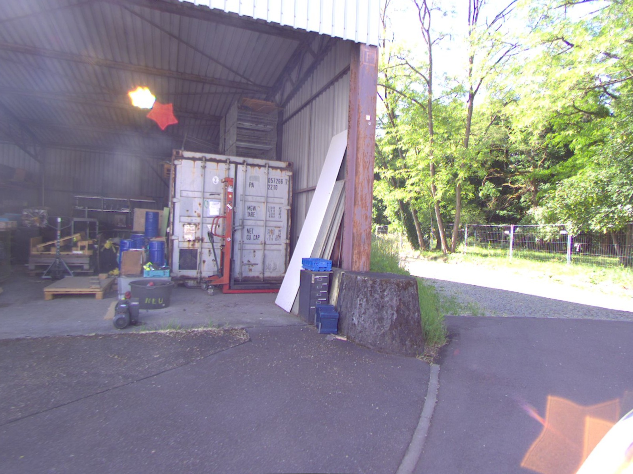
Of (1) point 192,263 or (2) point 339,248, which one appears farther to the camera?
(1) point 192,263

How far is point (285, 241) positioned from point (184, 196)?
2.22 meters

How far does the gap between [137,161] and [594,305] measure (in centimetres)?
1738

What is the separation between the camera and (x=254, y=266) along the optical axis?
320 inches

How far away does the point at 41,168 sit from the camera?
634 inches

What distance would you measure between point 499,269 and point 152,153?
16263mm

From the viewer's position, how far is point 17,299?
5818mm

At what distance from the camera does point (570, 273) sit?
1423 cm

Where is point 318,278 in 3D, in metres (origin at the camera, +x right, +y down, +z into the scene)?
(0.03, 0.54, 5.37)

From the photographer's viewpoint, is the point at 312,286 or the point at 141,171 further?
the point at 141,171

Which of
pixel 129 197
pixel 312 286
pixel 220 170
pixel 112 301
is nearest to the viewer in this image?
pixel 312 286

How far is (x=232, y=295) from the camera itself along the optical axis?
7.08 meters

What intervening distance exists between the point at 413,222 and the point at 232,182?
20392mm

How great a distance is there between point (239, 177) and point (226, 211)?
902mm

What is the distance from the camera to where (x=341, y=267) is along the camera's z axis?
5801 millimetres

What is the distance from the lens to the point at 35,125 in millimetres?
13757

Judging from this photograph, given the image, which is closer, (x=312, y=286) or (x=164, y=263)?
(x=312, y=286)

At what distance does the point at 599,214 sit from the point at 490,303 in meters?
7.40

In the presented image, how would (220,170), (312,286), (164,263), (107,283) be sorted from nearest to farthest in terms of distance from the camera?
(312,286)
(107,283)
(164,263)
(220,170)

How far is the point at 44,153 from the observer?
16.3 meters

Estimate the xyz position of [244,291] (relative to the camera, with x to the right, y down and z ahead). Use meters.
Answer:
(-1.36, 0.99, 7.40)

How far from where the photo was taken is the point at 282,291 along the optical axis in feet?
21.5

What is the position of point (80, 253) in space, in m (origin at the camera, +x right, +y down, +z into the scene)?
(-5.07, 0.34, 8.37)
